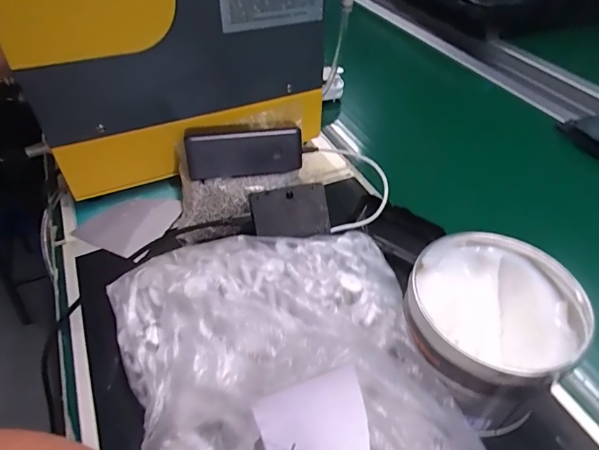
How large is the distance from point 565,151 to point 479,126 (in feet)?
0.70

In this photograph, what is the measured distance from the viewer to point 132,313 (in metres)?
0.35

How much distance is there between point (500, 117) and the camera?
0.90 meters

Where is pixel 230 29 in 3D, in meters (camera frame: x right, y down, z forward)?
(-0.073, -0.206, 0.449)

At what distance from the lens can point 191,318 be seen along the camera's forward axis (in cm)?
31.3

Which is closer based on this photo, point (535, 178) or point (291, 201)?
point (291, 201)

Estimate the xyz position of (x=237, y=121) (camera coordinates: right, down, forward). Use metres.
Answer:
(-0.073, -0.123, 0.503)

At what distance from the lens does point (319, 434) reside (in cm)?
28.2

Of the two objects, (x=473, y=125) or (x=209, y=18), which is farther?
(x=473, y=125)

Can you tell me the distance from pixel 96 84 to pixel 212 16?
0.460ft

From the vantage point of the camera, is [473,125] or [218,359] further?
[473,125]

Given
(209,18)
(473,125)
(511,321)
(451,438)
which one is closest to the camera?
(451,438)

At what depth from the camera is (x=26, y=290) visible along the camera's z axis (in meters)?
1.18

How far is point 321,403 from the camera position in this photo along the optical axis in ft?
0.92

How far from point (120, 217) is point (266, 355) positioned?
30.3 cm

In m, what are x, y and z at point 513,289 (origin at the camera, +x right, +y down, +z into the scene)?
(0.179, 0.054, 0.344)

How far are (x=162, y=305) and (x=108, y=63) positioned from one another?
0.25m

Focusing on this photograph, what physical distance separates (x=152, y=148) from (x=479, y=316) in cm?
39.7

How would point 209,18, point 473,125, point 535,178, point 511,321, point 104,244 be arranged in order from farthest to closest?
point 473,125 → point 535,178 → point 104,244 → point 209,18 → point 511,321

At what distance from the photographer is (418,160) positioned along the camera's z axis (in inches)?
35.29

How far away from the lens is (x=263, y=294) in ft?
1.18

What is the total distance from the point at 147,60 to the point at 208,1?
0.285 feet

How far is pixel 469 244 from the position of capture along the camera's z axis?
1.178ft
